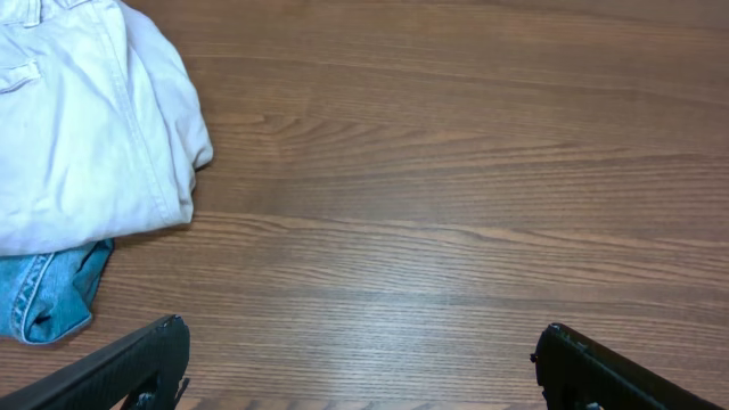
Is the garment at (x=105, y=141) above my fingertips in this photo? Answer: Yes.
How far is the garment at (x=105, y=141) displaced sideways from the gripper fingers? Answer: 21.5 cm left.
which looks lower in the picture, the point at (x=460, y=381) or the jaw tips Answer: The point at (x=460, y=381).
